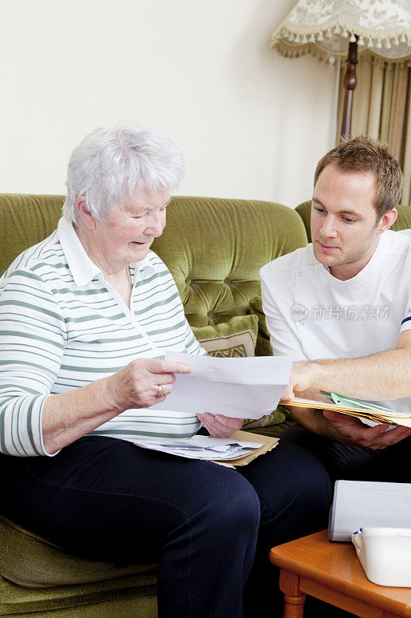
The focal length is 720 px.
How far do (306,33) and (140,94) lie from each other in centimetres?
65

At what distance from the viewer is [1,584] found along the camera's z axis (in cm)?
131

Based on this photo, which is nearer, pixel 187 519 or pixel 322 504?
pixel 187 519

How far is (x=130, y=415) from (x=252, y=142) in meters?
1.73

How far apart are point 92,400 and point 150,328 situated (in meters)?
0.34

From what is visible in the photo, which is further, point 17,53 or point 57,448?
point 17,53

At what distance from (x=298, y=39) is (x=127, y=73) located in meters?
0.65

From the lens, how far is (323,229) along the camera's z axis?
5.40 ft

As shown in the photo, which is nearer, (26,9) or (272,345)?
(272,345)

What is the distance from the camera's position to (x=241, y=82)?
2.78m

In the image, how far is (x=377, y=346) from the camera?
1.72 m

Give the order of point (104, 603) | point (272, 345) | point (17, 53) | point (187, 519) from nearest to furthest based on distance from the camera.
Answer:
point (187, 519) → point (104, 603) → point (272, 345) → point (17, 53)

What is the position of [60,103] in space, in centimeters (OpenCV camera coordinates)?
(-47, -67, 233)

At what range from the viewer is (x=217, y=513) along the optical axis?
45.6 inches

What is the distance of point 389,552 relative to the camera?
1.05m

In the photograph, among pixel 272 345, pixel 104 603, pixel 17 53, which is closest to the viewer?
pixel 104 603

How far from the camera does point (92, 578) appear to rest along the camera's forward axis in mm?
1337

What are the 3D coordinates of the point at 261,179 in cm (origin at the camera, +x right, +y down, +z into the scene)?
(23, -53, 291)

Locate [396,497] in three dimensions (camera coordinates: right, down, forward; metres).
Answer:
(0.33, 0.33, 1.24)

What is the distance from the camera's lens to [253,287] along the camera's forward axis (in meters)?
2.21

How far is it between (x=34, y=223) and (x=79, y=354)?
0.61m

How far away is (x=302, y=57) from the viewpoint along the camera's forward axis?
2974mm

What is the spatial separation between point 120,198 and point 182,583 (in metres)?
0.69
